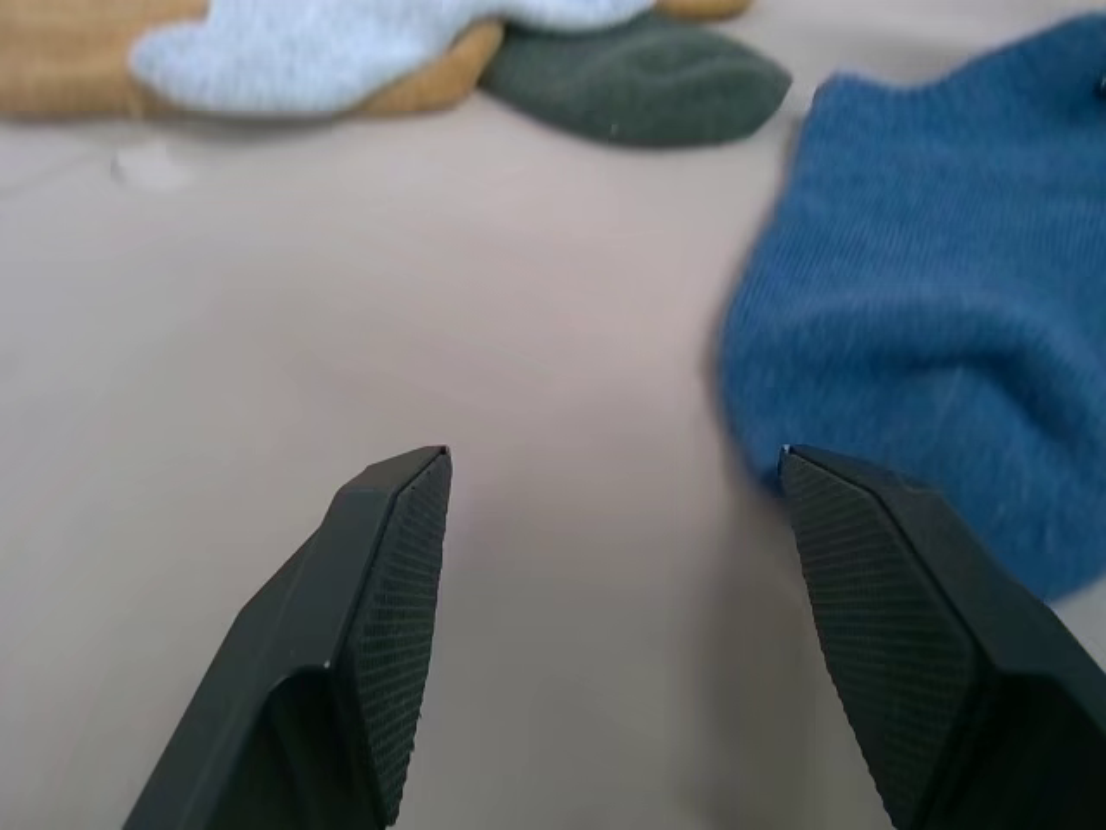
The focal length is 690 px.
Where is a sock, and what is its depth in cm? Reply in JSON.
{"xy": [654, 82], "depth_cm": 18.6}
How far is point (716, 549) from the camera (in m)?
0.101
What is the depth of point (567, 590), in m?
0.096
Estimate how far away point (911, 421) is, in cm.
11.0
